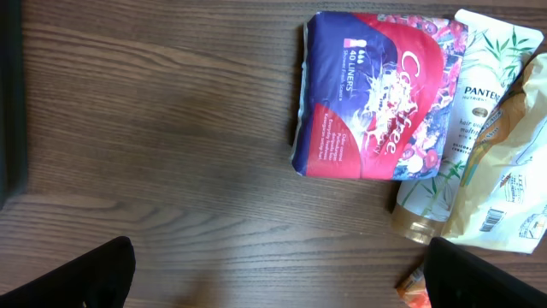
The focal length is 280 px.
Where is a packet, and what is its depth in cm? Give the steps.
Position in the image: (382, 62)
Opposite edges: (301, 89), (451, 104)
Apparent size = sqrt((451 - 301)^2 + (104 - 89)^2) = 151 px
Physical size: about 12.0 cm
Distance from the camera = focal length * physical size / apparent size = 280 * 12.0 / 151 = 22.3 cm
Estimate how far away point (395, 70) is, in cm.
20.9
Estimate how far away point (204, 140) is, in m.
0.279
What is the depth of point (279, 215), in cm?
30.3
